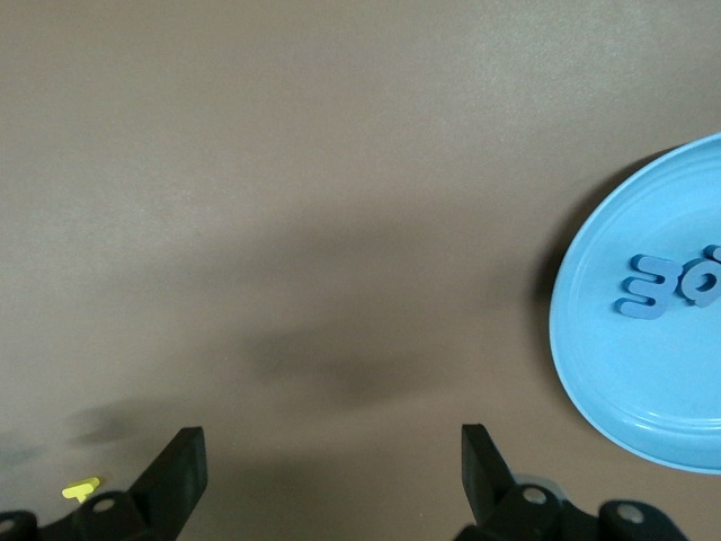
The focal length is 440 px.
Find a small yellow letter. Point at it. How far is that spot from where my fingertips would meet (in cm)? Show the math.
Where the fingertips would meet: at (334, 431), depth ≈ 16.4 cm
Small yellow letter: at (79, 490), depth ≈ 36.2 cm
Forward = object depth - fingertip depth = 36.2 - 16.4 = 19.8 cm
Right of the fingertips ≈ -22.7 cm
Down from the fingertips ≈ 12.3 cm
Total distance = sqrt(forward^2 + right^2 + down^2) = sqrt(19.8^2 + (-22.7)^2 + 12.3^2) = 32.5 cm
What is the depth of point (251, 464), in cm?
33.9
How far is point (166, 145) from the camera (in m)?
0.28
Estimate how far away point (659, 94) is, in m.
0.23
